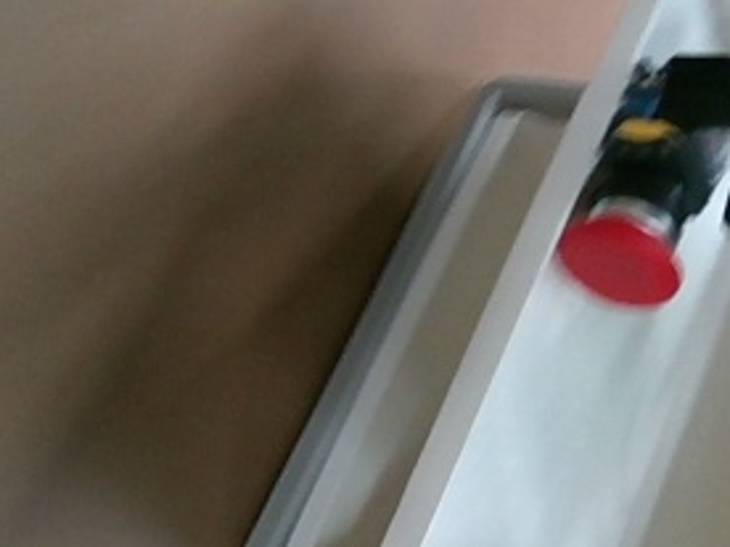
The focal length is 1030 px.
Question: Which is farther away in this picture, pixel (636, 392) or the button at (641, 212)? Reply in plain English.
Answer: Pixel (636, 392) is farther.

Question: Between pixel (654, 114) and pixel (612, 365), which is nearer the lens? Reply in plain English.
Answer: I'd say pixel (654, 114).

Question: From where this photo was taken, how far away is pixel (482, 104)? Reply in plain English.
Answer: That's 517 millimeters.

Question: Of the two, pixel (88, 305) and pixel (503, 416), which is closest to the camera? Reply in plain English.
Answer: Pixel (503, 416) is closer to the camera.

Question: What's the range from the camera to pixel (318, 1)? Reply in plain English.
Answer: I'd estimate 422 millimeters.

